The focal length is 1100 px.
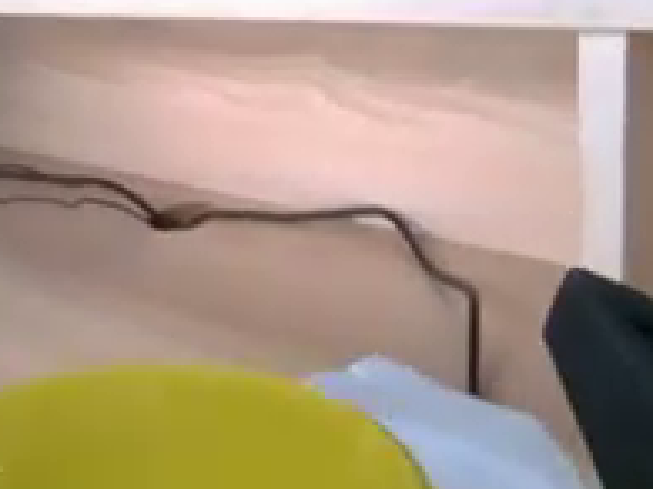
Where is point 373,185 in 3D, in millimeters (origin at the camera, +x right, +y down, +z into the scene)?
(24, -35, 705)

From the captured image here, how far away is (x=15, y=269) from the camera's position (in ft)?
2.296

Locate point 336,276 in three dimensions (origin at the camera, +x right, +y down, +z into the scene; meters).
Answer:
(0.003, 0.019, 0.647)

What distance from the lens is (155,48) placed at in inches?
31.18

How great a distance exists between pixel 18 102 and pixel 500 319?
1.670 ft

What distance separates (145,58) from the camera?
0.803m

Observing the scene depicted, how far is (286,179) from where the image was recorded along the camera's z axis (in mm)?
750

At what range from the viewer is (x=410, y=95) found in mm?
670

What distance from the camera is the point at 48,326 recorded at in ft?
2.006

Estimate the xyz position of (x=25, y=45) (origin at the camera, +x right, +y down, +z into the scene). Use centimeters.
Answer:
(-24.5, -16.5, 88.2)

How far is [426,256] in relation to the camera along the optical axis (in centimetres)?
66.2

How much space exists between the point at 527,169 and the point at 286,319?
0.152m

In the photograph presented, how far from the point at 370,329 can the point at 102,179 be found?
1.194ft

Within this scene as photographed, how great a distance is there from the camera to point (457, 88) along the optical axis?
2.120ft

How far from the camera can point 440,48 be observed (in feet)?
2.126
